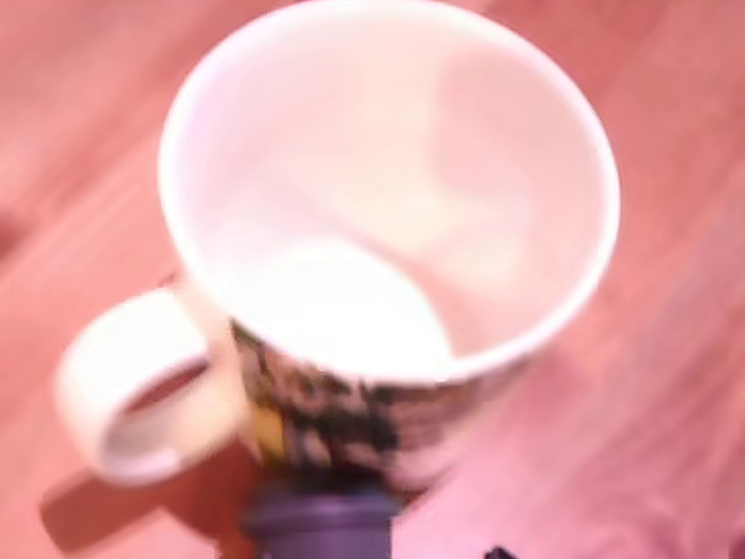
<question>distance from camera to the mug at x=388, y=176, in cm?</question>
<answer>I'd estimate 21.7 cm.</answer>
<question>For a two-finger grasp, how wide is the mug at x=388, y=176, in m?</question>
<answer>I'd say 0.069 m.</answer>
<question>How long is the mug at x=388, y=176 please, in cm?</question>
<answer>10.2 cm end to end.</answer>
